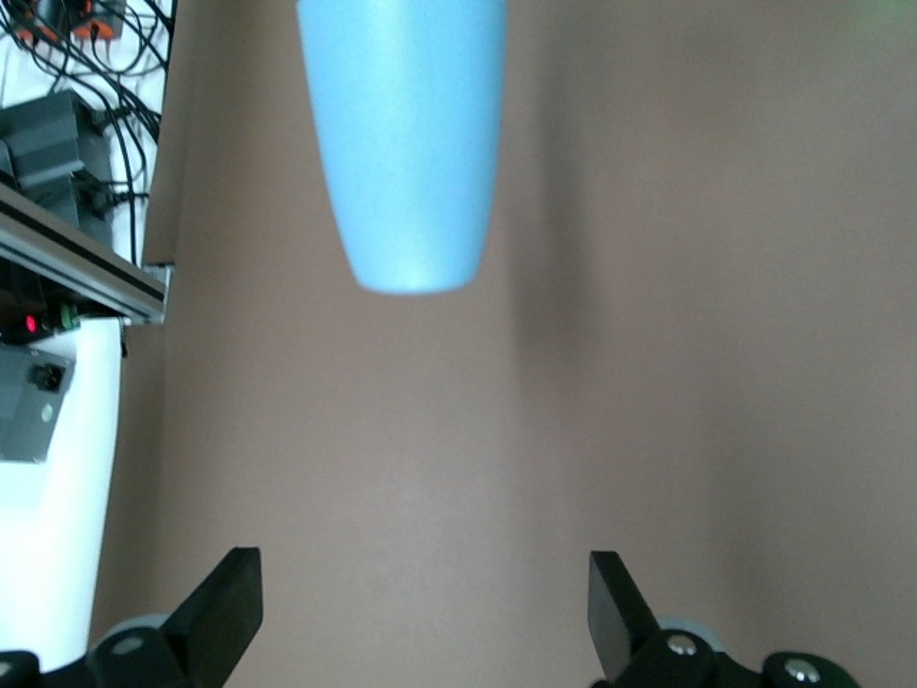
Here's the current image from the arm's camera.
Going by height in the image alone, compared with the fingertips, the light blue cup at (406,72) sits higher.
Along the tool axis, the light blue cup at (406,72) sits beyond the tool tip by 57 mm.
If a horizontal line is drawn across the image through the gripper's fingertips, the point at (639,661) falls below it.
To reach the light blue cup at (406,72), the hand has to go left.
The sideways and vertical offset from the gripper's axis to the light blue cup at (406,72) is 11 mm left and 162 mm up.
